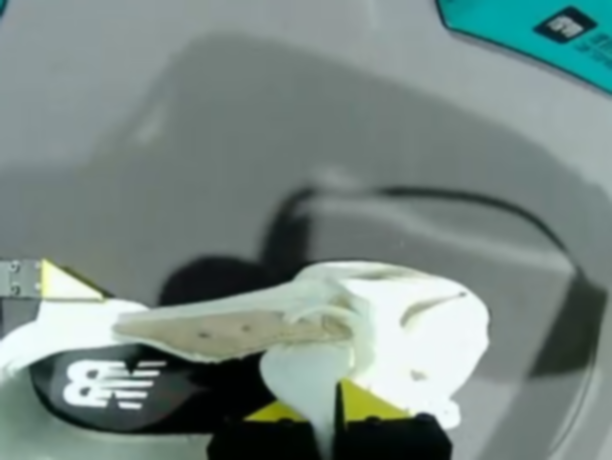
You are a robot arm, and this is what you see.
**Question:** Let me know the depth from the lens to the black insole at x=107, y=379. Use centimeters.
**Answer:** Maybe 15.4 centimetres.

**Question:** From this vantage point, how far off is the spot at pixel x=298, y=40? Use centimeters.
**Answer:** 24.4 centimetres, roughly.

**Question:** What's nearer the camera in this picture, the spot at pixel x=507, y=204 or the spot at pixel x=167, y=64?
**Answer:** The nearer one is the spot at pixel x=167, y=64.

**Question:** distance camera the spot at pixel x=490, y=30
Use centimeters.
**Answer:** Depth: 27.8 centimetres.

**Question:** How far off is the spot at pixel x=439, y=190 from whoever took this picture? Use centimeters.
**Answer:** About 26.0 centimetres from the camera.

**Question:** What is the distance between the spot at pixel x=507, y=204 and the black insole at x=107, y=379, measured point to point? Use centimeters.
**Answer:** Straight line: 31.8 centimetres.

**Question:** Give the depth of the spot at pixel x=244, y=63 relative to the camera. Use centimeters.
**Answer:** Around 23.2 centimetres.

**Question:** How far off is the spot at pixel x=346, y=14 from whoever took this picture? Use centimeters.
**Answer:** It's roughly 25.8 centimetres from the lens.

